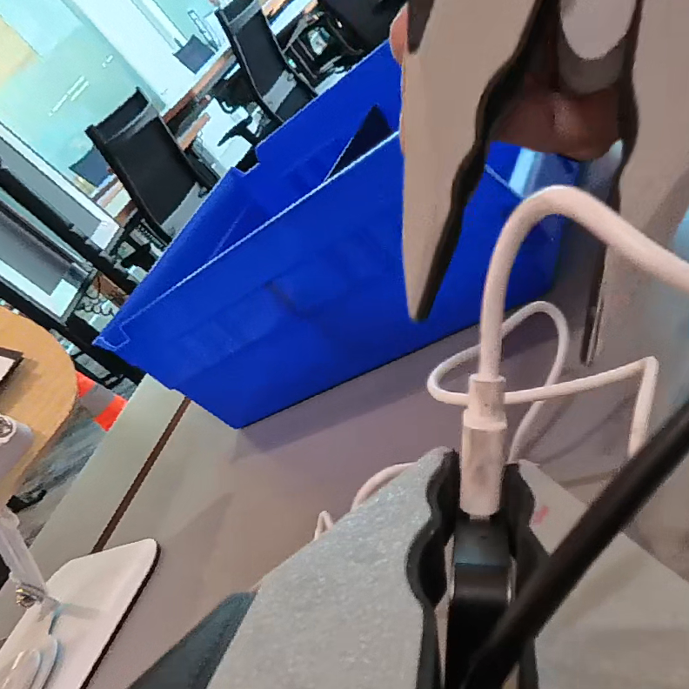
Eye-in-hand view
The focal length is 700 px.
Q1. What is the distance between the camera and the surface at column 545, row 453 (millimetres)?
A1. 267

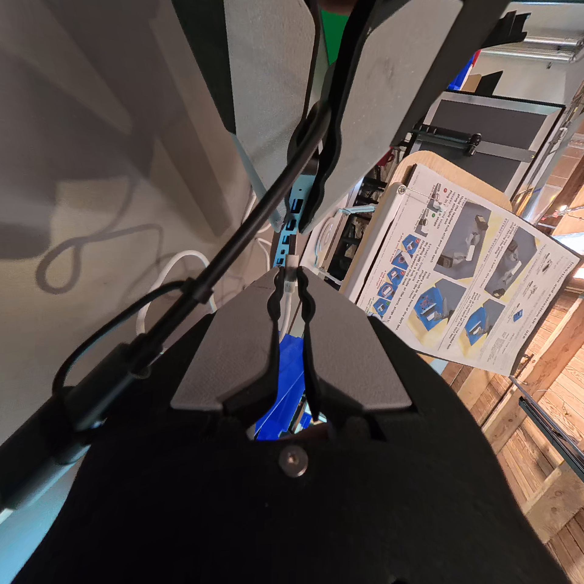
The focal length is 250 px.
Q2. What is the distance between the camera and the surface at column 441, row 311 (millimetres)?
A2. 447

